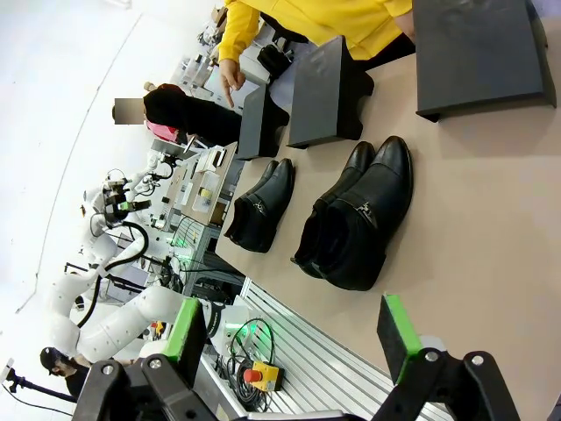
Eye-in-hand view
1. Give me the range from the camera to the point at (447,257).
39.0 cm
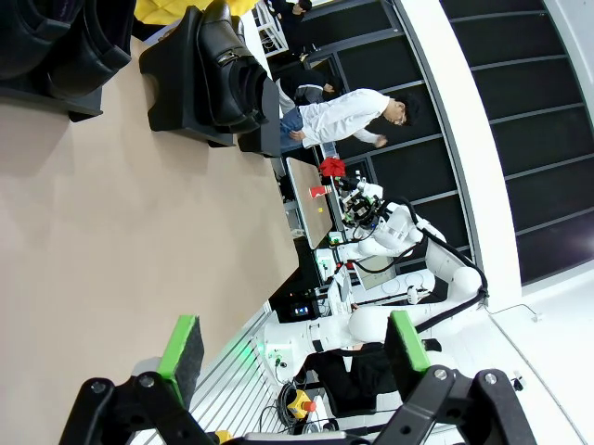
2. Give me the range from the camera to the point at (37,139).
28.6 cm
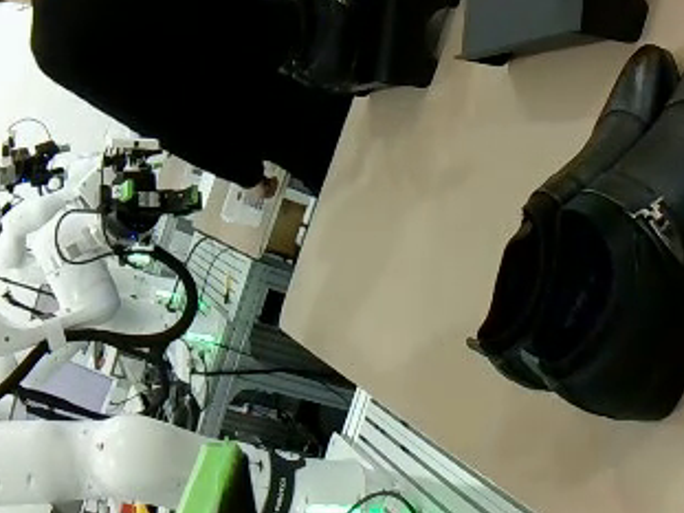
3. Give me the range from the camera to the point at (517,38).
68.9 cm
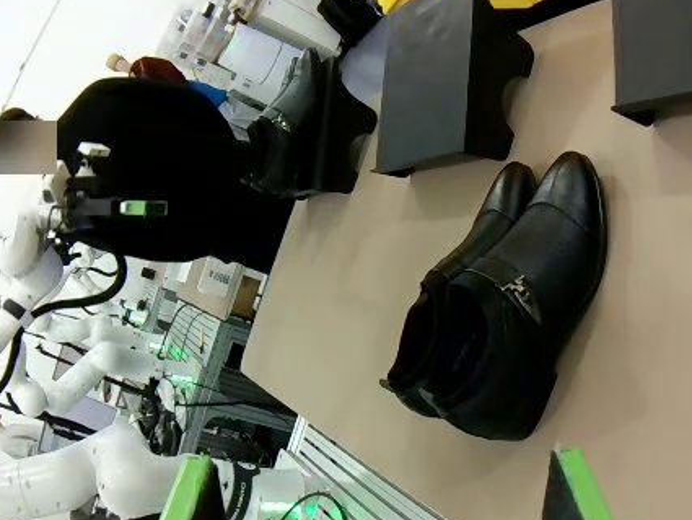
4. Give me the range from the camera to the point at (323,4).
403.8 cm
